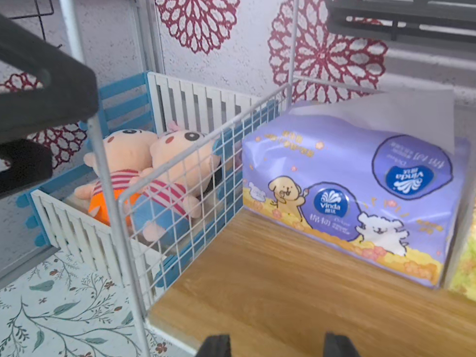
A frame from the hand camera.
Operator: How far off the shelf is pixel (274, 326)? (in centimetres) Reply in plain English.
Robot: Relative to the shelf, the height of pixel (274, 326) is 0.0 centimeters.
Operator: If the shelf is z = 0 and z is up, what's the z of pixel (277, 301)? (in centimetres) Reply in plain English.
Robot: Relative to the shelf, the height of pixel (277, 301) is 0.0 centimeters.
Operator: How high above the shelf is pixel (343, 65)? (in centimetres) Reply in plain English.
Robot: Relative to the shelf, the height of pixel (343, 65) is 1.8 centimeters.
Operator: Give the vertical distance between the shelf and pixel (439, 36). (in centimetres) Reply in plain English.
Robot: Measured up from the shelf, pixel (439, 36) is at 9.0 centimeters.
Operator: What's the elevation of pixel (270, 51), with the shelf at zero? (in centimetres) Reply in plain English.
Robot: Relative to the shelf, the height of pixel (270, 51) is 2.6 centimeters.
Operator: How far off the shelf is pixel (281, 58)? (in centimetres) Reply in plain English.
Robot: Measured up from the shelf, pixel (281, 58) is at 1.6 centimeters.
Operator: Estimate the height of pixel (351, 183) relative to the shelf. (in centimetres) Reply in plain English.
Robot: Relative to the shelf, the height of pixel (351, 183) is 5.0 centimeters.
